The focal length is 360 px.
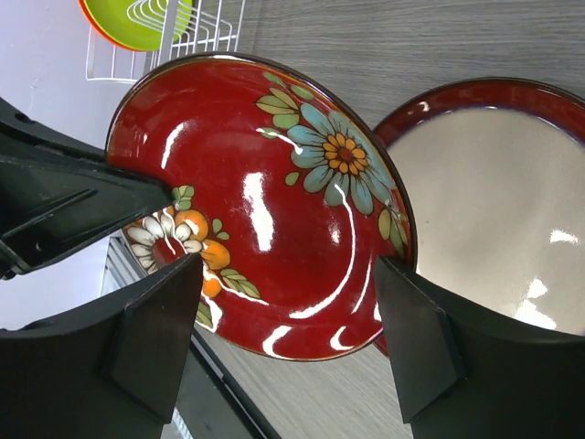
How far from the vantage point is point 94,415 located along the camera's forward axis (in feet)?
0.236

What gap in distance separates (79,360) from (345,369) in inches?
11.37

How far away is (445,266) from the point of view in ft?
0.823

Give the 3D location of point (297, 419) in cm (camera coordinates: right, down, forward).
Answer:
(0.4, 20.2, 36.0)

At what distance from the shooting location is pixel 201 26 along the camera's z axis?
527 millimetres

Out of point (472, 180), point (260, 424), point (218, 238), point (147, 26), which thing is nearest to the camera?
point (218, 238)

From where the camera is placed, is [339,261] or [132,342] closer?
[132,342]

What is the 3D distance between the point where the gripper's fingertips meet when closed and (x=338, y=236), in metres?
0.026

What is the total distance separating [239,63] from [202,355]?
18.06 inches

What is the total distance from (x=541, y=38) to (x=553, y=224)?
0.372 ft

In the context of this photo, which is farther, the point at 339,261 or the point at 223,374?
the point at 223,374

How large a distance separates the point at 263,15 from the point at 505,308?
1.296ft

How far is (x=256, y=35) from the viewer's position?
430mm

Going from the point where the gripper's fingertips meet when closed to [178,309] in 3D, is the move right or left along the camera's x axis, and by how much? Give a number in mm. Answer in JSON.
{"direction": "left", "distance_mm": 35}

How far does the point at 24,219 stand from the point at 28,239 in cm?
1.1

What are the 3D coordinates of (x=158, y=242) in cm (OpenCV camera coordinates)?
(-7.8, 1.4, 20.6)

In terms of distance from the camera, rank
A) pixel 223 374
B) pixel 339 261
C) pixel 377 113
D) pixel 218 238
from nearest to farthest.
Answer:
pixel 339 261
pixel 218 238
pixel 377 113
pixel 223 374

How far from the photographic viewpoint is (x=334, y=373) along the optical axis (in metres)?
0.326

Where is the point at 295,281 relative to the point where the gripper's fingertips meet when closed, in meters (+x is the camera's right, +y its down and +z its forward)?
(0.004, 0.013, 0.029)

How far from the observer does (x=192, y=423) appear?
502 mm

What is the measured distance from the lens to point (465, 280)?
243 millimetres

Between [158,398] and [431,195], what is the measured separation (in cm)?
21.5

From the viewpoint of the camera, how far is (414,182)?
0.861ft

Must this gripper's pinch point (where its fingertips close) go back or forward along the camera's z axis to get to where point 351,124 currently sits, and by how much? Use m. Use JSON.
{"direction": "back", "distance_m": 0.025}

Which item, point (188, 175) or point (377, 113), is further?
point (377, 113)

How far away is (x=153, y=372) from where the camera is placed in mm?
97

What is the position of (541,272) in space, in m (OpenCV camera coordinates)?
(0.147, 0.031, 0.210)
